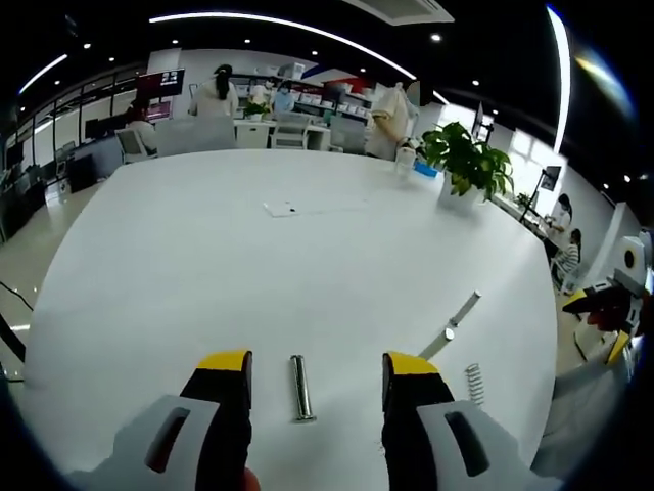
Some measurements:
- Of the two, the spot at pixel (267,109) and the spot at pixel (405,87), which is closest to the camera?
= spot at pixel (405,87)
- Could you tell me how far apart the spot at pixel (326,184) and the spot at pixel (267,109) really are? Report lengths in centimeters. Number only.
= 315.2
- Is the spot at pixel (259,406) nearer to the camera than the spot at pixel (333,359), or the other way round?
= spot at pixel (259,406)
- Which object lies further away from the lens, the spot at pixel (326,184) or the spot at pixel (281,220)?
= spot at pixel (326,184)
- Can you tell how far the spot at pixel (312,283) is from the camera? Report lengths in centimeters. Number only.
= 25.9
